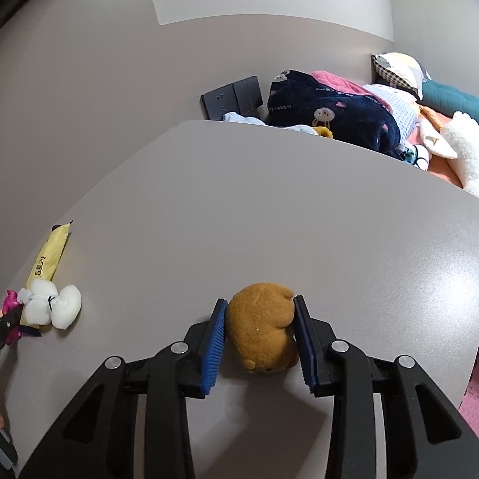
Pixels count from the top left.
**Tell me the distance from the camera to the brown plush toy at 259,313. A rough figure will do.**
100 millimeters.

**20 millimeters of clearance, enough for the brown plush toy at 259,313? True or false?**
False.

